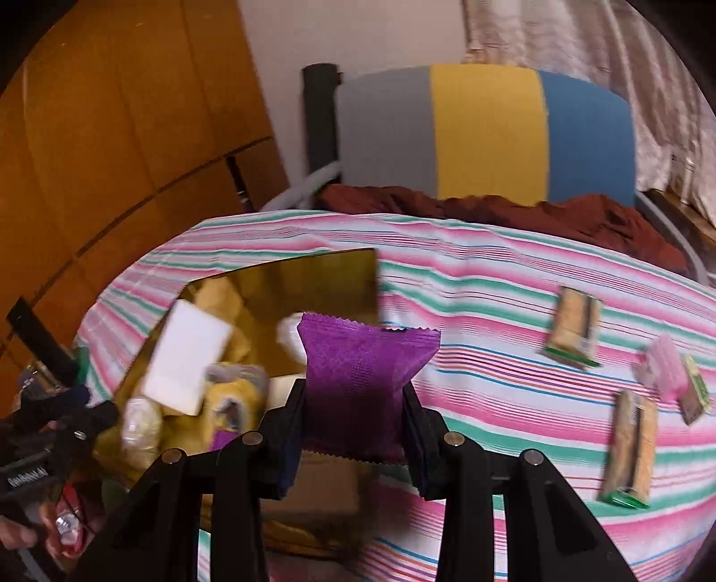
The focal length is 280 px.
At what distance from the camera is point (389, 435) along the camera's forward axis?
92 mm

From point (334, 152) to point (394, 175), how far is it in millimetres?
312

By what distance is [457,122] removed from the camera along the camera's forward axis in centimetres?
68.4

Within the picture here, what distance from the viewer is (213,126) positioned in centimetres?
88.2

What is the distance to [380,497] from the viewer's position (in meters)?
0.159

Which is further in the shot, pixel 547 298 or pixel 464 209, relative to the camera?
pixel 464 209

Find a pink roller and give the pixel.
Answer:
(666, 371)

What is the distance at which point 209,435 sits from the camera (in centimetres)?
18.0

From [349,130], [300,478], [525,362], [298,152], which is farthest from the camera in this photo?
[298,152]

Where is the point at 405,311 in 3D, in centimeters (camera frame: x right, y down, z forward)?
(5.5, -0.1, 28.1)

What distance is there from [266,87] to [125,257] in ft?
3.598

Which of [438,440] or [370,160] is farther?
[370,160]

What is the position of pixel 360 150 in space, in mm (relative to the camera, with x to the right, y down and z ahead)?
(33, -602, 893)

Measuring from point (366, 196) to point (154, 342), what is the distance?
505mm

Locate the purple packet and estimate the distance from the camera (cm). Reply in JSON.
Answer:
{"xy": [362, 376], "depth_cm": 9.5}

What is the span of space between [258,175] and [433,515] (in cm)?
143.0

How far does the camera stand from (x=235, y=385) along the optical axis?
7.44 inches

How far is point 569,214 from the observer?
40.4 cm

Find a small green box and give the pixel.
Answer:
(696, 394)

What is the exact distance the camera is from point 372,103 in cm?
77.7
